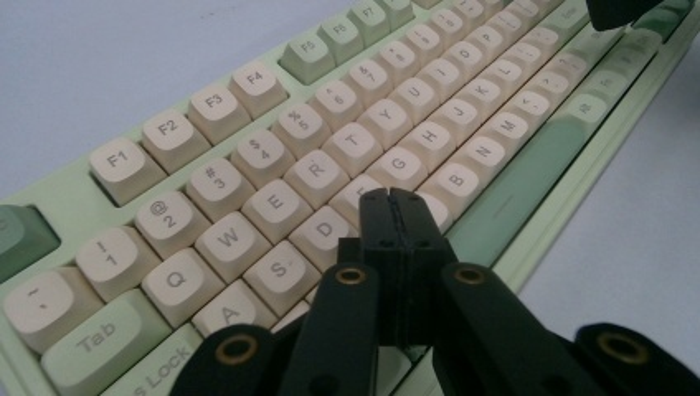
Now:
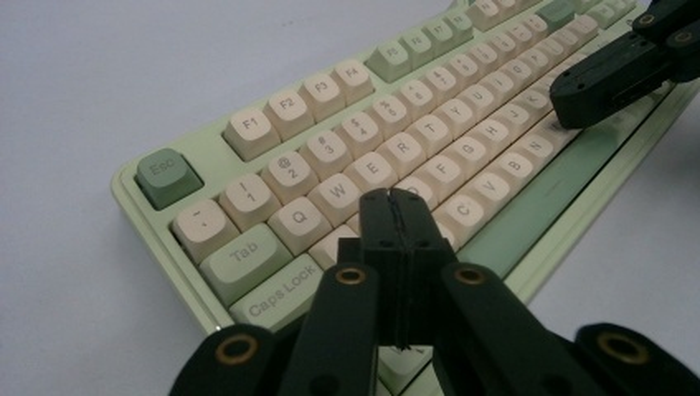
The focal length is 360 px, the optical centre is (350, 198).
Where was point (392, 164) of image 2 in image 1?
[299, 192]
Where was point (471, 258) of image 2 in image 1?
hidden
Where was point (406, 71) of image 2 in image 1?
[329, 68]
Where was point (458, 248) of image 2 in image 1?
hidden
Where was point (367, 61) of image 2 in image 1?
[280, 60]
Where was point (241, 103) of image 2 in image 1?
[146, 120]
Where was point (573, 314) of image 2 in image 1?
hidden
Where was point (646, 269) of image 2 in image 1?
[623, 286]
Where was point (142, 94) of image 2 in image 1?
[25, 119]
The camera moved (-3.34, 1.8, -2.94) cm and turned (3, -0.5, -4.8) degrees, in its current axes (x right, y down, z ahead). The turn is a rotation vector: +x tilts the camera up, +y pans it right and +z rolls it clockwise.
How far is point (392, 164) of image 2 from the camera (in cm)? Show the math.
Match in image 1: (299, 192)
Lens distortion: small
With the camera's turn undone = (299, 192) rotated by (-3, 0.5, 4.8) degrees = (302, 207)
Disparity in x = 302 - 392 = -90 px
Pixels from centre = 302 - 350 = -48 px
Depth = (focal length × move right - pixels from centre × move ahead) / disparity = (360 × (-3.34) - (-48) × (-2.94)) / (-90) = (-1202.4 - 141.12) / (-90) = -1343.52 / (-90) = 14.9 cm
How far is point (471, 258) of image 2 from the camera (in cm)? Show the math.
Match in image 1: hidden, so can't triangulate
Depth by eye ≈ 13.3 cm
